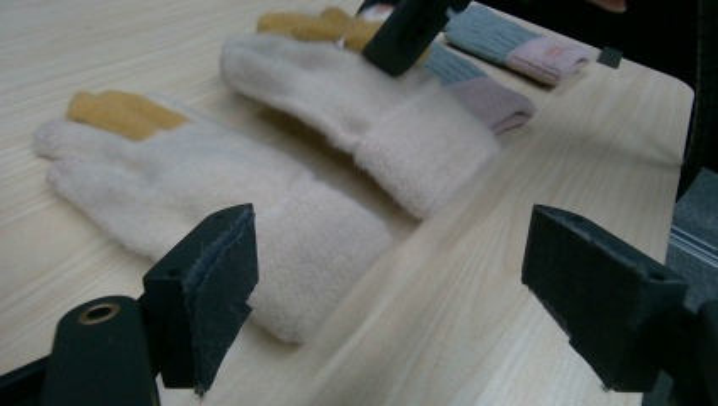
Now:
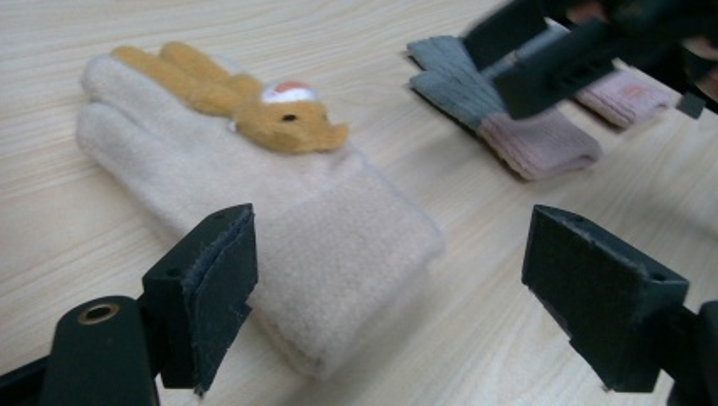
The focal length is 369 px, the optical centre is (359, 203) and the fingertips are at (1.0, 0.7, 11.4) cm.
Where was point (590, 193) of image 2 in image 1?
[531, 145]
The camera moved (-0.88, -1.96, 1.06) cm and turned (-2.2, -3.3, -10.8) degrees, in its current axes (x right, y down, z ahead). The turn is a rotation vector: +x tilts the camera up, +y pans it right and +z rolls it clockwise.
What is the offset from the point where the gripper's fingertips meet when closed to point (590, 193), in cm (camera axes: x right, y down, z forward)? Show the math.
Same point in image 1: (531, 145)
Lens distortion: small
Corrected for the turn = (531, 145) rotated by (2.2, 3.3, 10.8) degrees = (568, 165)
Parallax in y = 165 − 193 = -28 px
Pixels from centre = 165 − 203 = -38 px
Depth = (focal length × move down − pixels from centre × move ahead) / parallax = (369 × (-1.96) − (-38) × 1.06) / (-28) = (-723.24 − (-40.28)) / (-28) = -682.96 / (-28) = 24.4 cm
Right of the camera = (x − centre x) × depth / focal length = (590 − 359) × 24.4 / 369 = 15.3 cm
Down from the camera = (y − centre y) × depth / focal length = (193 − 203) × 24.4 / 369 = -0.7 cm
Offset = (right, down, depth) − fingertips = (15.3, -0.7, 24.4) − (1.0, 0.7, 11.4) = (14.3, -1.4, 13.0) cm
Between the fingers? no
